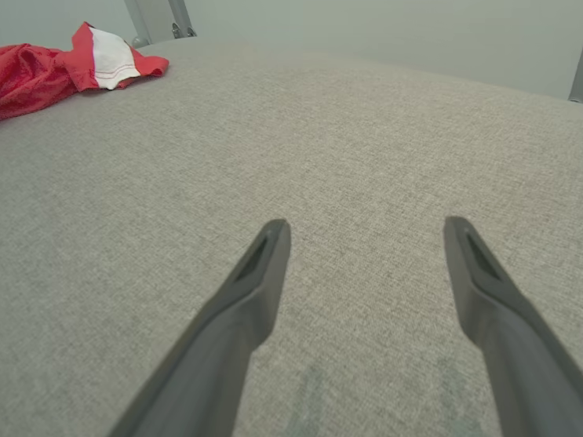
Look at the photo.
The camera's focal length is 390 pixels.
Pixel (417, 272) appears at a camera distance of 168 millimetres.
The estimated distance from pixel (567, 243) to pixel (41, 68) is 459 millimetres.
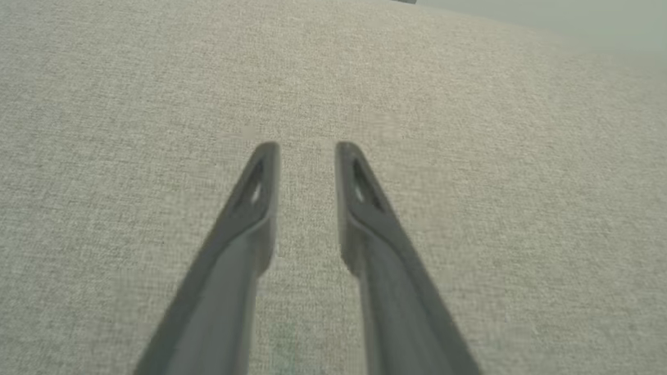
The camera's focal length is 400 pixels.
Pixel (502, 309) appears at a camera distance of 177 millimetres.
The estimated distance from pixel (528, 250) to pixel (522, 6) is 688 millimetres.
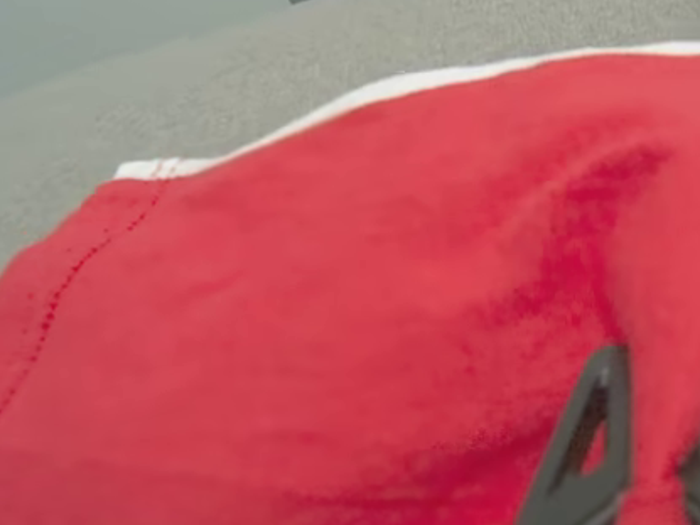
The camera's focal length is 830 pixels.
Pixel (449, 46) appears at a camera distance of 319 millimetres.
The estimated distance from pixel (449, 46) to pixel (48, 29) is 558 millimetres.
